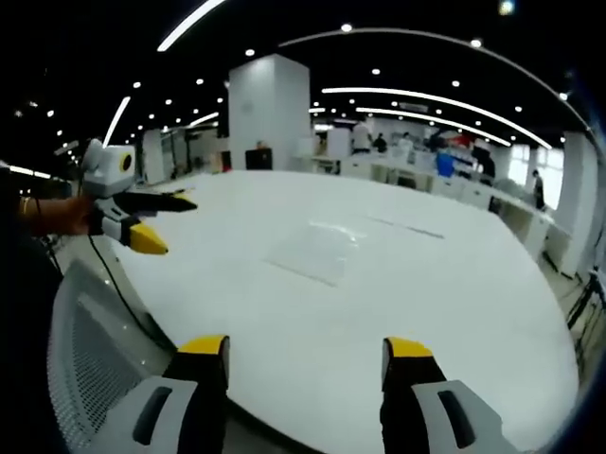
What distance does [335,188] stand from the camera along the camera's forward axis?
57.9 cm

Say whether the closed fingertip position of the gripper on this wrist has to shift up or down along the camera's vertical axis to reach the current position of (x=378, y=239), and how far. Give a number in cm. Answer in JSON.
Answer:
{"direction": "up", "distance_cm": 5.9}

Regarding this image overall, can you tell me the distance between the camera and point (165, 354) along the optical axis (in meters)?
0.17

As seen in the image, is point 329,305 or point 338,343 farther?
point 329,305

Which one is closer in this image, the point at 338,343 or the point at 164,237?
the point at 338,343

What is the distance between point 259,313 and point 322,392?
12.3 centimetres

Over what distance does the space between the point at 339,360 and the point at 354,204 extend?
0.39m

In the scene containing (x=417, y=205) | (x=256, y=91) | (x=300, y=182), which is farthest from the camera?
(x=256, y=91)

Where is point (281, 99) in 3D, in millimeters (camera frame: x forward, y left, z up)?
(1964, 273, 1716)

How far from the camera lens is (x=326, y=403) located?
0.484 feet

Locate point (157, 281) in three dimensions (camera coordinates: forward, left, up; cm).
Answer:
(26.5, 24.6, -6.7)

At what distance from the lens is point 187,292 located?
0.26 metres

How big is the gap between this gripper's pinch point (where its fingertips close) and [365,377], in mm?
111

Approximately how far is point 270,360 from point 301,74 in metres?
2.98

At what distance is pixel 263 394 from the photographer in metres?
0.15

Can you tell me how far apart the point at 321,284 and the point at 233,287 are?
127mm

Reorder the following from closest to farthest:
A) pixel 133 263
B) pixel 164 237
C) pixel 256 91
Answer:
1. pixel 133 263
2. pixel 164 237
3. pixel 256 91

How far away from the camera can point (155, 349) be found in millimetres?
173

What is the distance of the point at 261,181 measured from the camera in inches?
24.75

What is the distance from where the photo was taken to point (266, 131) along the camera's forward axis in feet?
6.99

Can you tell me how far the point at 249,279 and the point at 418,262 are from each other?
0.947ft

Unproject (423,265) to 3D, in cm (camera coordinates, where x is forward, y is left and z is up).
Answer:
(30.9, -21.2, -4.2)

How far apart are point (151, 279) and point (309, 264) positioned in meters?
0.28

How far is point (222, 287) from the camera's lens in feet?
0.89

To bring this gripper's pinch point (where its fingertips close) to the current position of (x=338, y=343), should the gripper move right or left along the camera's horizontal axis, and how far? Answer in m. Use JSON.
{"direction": "right", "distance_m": 0.028}

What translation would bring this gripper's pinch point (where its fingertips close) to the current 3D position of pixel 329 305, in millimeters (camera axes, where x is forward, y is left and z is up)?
(123, -22, -28)

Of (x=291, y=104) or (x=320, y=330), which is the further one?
(x=291, y=104)
